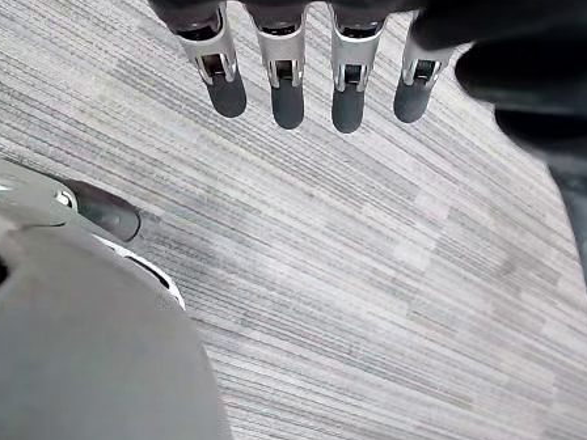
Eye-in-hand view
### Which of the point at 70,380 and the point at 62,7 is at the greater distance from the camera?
point at 62,7

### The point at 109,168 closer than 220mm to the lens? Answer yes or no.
No

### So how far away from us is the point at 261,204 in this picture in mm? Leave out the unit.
592

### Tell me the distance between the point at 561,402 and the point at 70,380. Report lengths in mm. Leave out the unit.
1022

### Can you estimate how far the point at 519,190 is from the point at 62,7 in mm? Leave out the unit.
787

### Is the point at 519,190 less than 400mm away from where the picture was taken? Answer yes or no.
No

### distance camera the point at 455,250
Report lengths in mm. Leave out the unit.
713

